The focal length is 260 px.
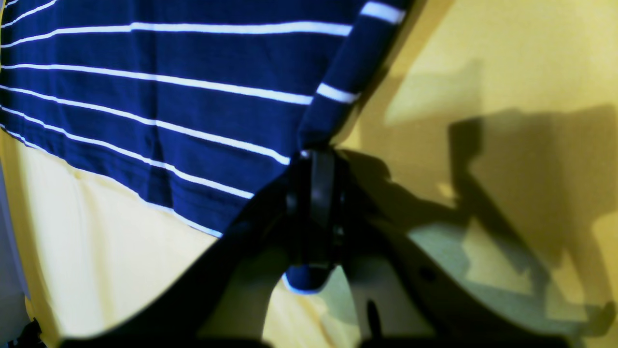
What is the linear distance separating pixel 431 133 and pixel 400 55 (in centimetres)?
3.1

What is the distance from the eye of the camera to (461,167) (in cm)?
9.7

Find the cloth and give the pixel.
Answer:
(169,97)

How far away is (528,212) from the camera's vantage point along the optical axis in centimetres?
9.1

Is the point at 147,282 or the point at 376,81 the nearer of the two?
the point at 376,81

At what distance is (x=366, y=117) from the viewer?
0.11 meters

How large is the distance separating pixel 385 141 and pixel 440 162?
0.074ft

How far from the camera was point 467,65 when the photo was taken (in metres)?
0.09

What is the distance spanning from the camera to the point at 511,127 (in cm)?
8.7

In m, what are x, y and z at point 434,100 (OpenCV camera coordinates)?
(0.044, -0.028, 0.096)

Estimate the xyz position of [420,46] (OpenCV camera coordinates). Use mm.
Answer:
(38, -47, 94)

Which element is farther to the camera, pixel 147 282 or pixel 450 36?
pixel 147 282

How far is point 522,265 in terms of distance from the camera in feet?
0.31

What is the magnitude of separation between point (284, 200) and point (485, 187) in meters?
0.07

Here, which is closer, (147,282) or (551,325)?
(551,325)

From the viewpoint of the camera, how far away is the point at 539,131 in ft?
0.28

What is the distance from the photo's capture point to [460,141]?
95 millimetres

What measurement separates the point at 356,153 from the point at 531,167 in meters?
0.06
